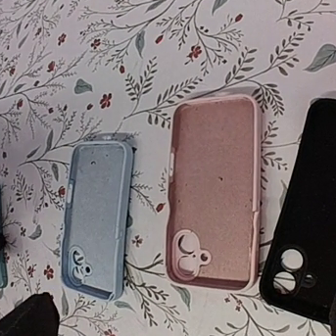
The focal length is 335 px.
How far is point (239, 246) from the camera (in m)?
0.238
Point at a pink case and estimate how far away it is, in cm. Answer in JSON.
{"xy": [214, 191], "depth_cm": 25.6}
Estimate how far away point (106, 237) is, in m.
0.297
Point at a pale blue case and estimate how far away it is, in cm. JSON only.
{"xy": [100, 219], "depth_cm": 30.5}
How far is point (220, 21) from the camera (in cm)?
29.3
